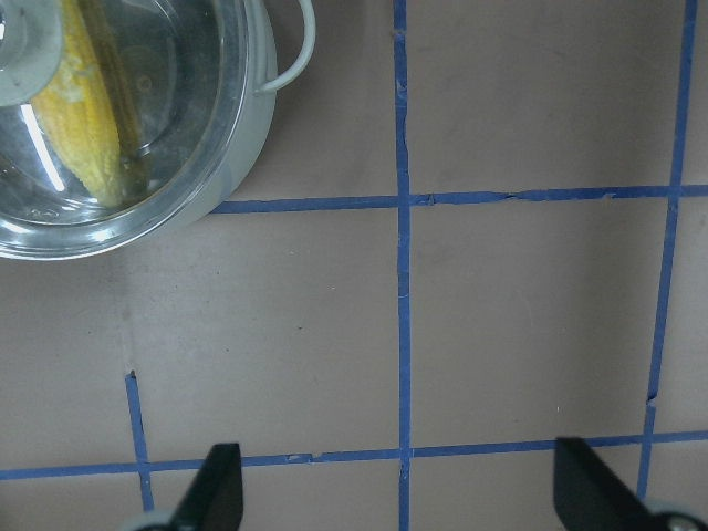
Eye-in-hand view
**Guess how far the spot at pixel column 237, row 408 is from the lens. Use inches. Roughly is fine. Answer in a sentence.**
The estimated depth of the spot at pixel column 237, row 408 from the camera is 18 inches.

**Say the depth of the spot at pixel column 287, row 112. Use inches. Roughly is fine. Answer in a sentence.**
From the viewpoint of this photo, the spot at pixel column 287, row 112 is 16 inches away.

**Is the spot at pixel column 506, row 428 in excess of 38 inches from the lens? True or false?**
false

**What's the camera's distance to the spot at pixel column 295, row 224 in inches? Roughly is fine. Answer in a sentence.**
In camera coordinates, the spot at pixel column 295, row 224 has a depth of 17 inches.

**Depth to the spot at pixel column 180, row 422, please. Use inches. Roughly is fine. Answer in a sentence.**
As far as I can tell, the spot at pixel column 180, row 422 is 18 inches from the camera.

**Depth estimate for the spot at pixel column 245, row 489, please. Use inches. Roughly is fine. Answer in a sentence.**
The distance from the camera to the spot at pixel column 245, row 489 comes out to 19 inches.

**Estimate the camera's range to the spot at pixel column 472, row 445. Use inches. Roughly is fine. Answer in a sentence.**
In camera coordinates, the spot at pixel column 472, row 445 has a depth of 19 inches.

